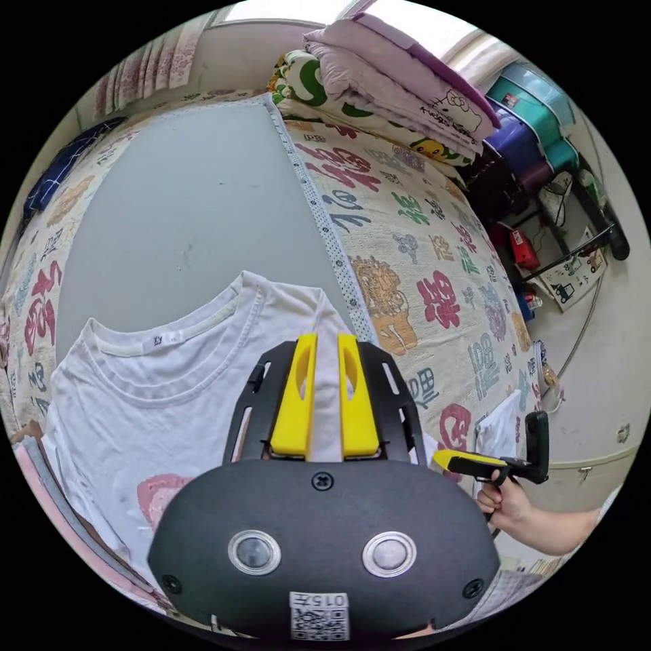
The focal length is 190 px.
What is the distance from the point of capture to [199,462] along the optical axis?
168 mm

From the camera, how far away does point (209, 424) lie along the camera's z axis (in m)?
0.186

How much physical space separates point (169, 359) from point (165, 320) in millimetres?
51

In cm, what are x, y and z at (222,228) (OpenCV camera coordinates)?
(-16.2, -16.1, 24.4)

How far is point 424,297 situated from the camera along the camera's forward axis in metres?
0.374

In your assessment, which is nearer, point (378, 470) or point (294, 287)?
point (378, 470)

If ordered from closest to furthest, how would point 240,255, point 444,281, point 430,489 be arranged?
point 430,489 → point 240,255 → point 444,281

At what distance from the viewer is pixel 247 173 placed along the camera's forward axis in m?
0.284

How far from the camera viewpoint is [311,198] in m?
0.321

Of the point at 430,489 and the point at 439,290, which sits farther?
the point at 439,290

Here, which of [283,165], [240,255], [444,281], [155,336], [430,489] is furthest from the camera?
[444,281]

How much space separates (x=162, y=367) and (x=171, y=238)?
7.61 inches

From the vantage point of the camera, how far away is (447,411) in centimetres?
33.3

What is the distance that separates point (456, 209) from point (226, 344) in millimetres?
969

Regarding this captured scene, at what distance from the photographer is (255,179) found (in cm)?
28.7

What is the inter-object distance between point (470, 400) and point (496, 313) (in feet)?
1.213

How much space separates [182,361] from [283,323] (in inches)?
5.50

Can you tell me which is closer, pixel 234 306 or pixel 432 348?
pixel 234 306

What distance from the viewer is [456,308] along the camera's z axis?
413 mm

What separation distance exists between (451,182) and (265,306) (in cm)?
118.3

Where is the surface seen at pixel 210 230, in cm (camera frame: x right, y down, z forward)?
(-18.0, -15.7, 23.7)

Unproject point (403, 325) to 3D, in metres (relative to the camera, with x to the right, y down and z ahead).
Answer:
(0.140, -0.012, 0.334)

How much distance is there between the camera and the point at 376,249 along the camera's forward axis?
1.150 ft
